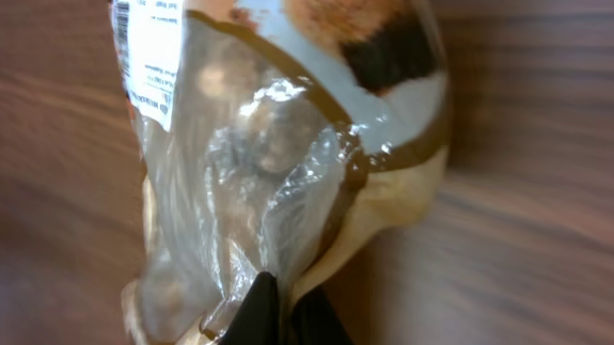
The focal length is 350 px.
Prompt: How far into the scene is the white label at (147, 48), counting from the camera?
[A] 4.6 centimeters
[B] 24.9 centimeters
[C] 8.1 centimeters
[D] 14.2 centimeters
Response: [D]

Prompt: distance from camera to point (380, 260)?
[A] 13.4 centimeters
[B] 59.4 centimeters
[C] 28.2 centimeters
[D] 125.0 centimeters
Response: [A]

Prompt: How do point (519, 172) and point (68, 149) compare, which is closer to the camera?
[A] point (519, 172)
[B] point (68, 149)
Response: [A]

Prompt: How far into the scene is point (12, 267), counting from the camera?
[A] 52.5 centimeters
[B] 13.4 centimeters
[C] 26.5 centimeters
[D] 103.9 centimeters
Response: [C]

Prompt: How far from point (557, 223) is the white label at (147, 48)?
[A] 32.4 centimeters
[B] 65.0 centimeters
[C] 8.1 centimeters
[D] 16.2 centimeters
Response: [D]

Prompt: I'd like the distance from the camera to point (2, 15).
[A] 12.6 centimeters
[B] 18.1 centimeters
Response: [B]

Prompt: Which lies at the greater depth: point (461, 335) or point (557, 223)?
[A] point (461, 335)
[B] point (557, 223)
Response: [A]

